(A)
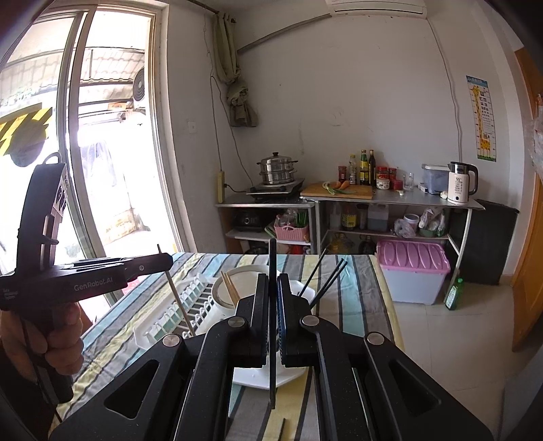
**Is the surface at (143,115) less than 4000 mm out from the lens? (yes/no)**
yes

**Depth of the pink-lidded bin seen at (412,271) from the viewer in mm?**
1038 mm, roughly.

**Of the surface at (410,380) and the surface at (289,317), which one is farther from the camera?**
The surface at (289,317) is deeper.

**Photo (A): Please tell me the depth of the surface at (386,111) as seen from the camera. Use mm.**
Depth: 1184 mm.

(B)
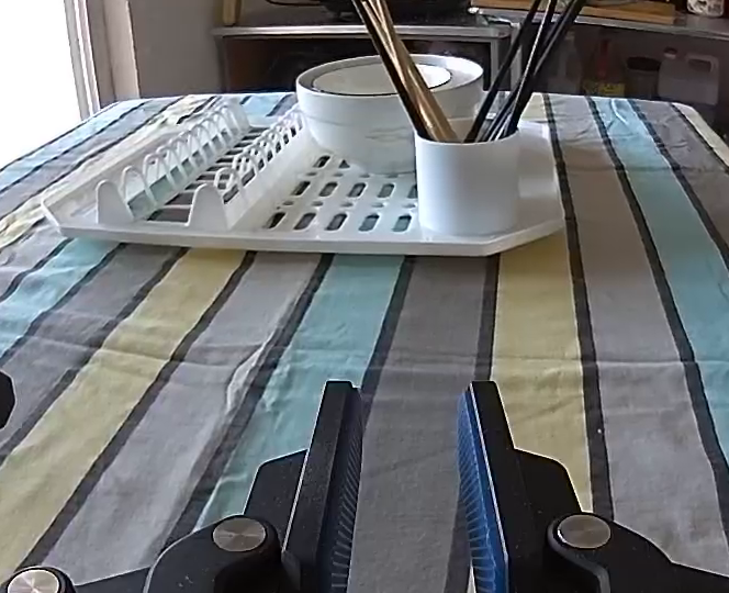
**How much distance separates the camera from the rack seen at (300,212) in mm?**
Roughly 483 mm from the viewpoint.

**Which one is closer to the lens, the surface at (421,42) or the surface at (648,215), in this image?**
The surface at (648,215), I think.

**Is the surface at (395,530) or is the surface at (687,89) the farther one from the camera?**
The more distant is the surface at (687,89).

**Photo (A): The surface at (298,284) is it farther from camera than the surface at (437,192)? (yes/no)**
no

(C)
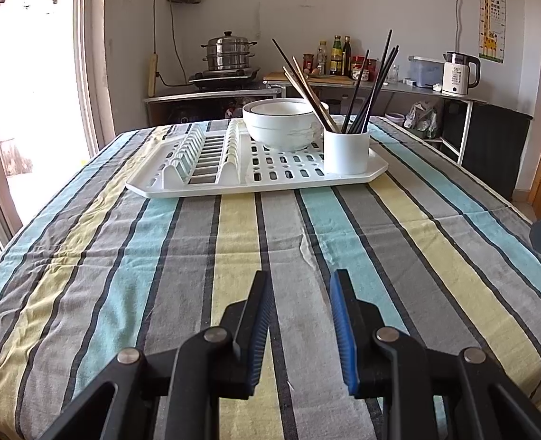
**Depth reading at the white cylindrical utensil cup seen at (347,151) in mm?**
Somewhere near 386 mm.

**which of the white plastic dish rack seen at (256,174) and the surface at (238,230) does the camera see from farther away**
That's the white plastic dish rack seen at (256,174).

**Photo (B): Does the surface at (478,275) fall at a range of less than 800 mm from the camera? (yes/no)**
yes

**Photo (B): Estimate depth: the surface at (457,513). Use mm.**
The depth is 246 mm.

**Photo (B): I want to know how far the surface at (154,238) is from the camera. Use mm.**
Its depth is about 439 mm.

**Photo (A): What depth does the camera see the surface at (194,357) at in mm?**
Somewhere near 65 mm.

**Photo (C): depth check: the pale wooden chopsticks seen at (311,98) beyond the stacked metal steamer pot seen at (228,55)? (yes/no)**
no

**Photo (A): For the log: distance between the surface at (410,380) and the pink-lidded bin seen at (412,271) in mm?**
Looks like 1310 mm.

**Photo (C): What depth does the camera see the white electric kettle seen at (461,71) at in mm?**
Roughly 1101 mm.

